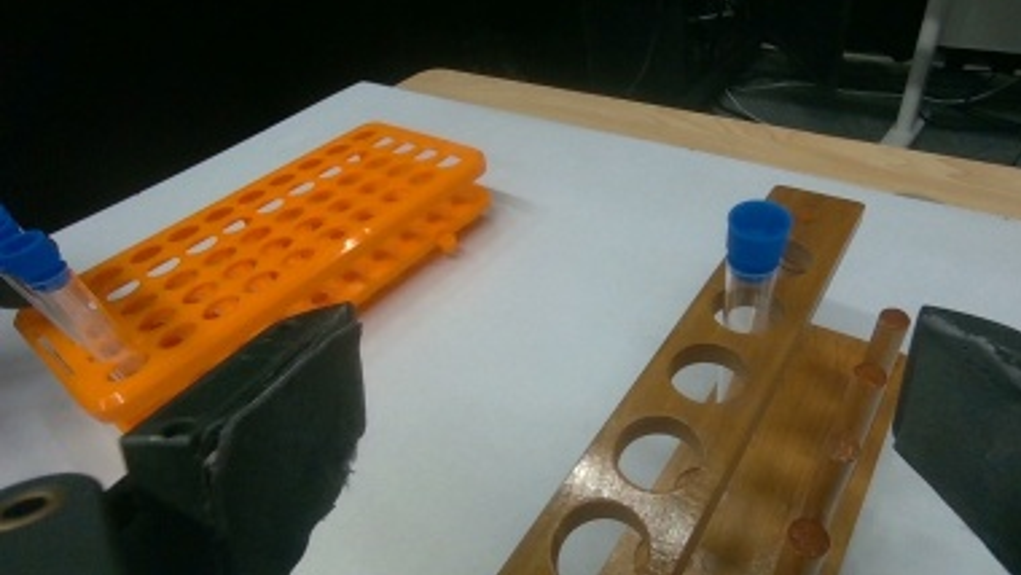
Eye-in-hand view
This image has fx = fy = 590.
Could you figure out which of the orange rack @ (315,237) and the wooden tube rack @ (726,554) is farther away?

orange rack

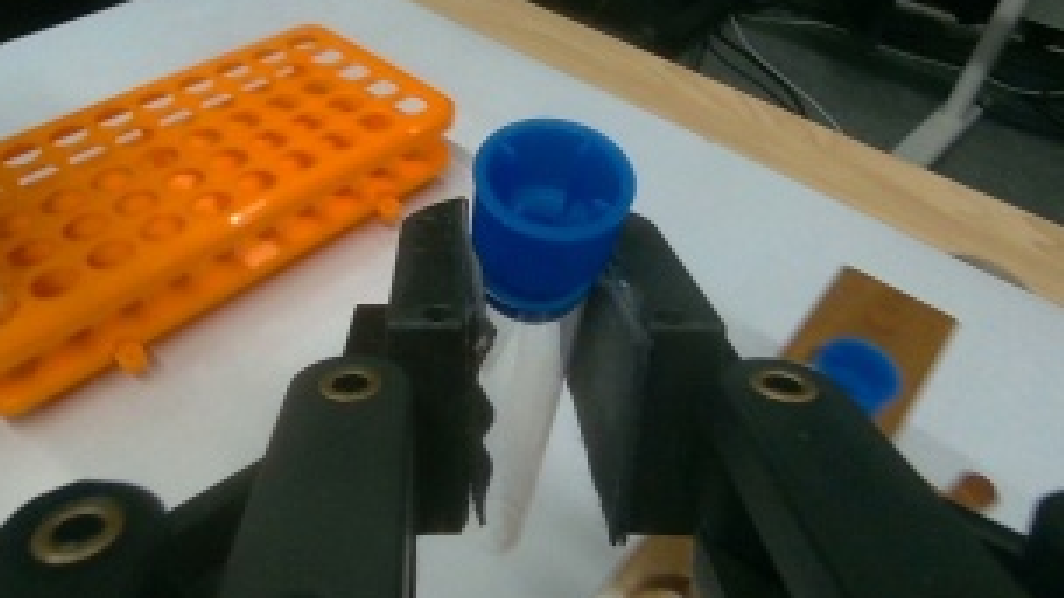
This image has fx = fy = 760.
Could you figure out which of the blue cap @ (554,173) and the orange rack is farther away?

orange rack

